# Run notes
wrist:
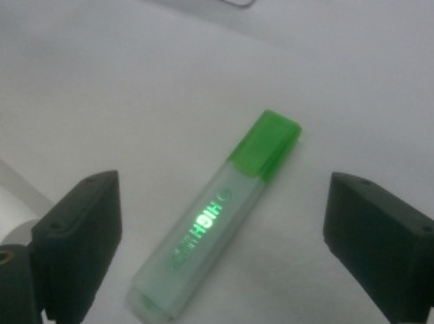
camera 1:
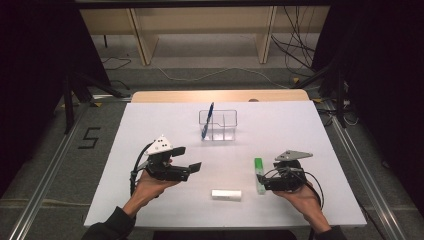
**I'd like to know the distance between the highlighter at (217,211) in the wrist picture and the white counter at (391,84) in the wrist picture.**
13.7 centimetres

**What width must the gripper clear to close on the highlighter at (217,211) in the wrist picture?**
2.4 centimetres

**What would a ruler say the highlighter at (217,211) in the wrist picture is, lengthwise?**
12.2 centimetres

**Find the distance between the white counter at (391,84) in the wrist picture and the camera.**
18.4 centimetres

